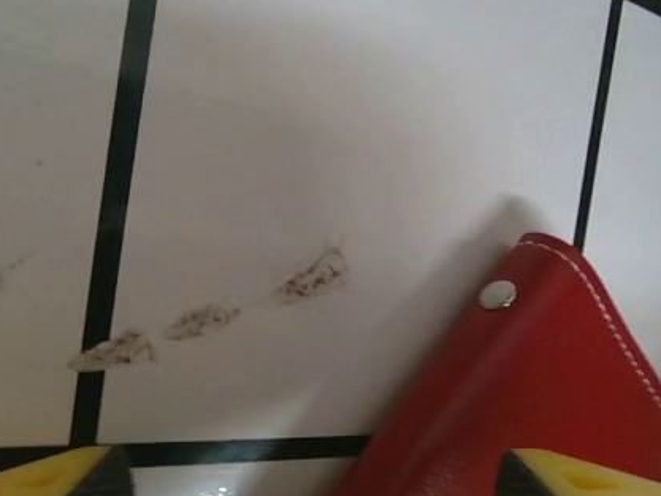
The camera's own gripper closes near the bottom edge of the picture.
Q1. How far ahead of the fingertips, in the direction they point, is the red stitched folding card holder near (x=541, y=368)?
A1. About 0.027 m, forward only.

Q2. The red stitched folding card holder sideways from the fingers: how far?
A2. 0.043 m to the right, approximately.

